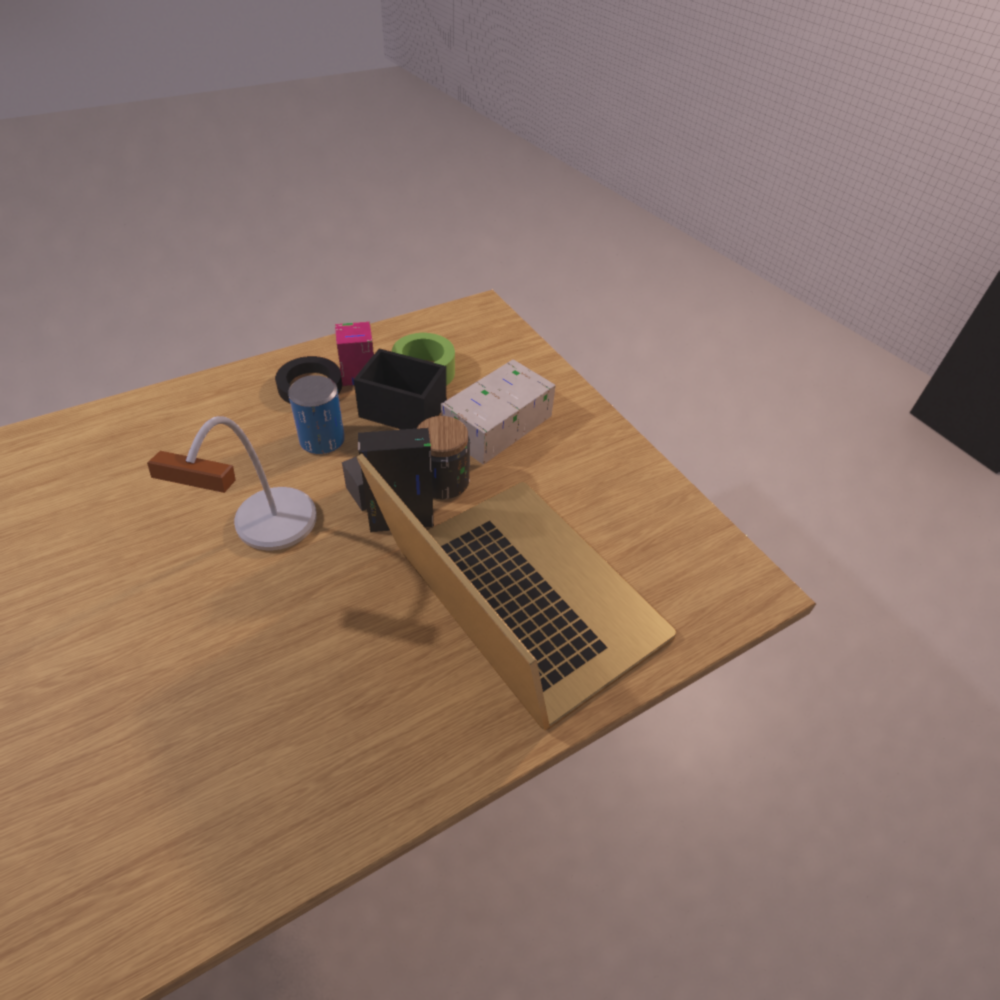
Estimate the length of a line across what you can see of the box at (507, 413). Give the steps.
Actual size: about 11.7 cm
Opposite edges: (482, 378), (523, 435)
Size in the image = sqrt((523 - 482)^2 + (435 - 378)^2) = 70 px
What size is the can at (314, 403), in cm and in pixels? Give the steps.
Actual size: about 12.3 cm
Opposite edges: (309, 376), (325, 453)
Size in the image = sqrt((325 - 309)^2 + (453 - 376)^2) = 79 px
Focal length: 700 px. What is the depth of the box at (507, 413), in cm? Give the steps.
Distance = focal length * actual size / size in the image = 700 * 11.7 / 70 = 117.0 cm
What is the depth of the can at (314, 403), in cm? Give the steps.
Distance = focal length * actual size / size in the image = 700 * 12.3 / 79 = 109.0 cm
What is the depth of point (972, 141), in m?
2.437
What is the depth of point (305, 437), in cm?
111.7
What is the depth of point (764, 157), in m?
3.092
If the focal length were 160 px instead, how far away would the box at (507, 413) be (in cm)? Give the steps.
Distance = focal length * actual size / size in the image = 160 * 11.7 / 70 = 26.7 cm
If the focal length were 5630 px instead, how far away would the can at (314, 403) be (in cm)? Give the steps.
Distance = focal length * actual size / size in the image = 5630 * 12.3 / 79 = 876.6 cm
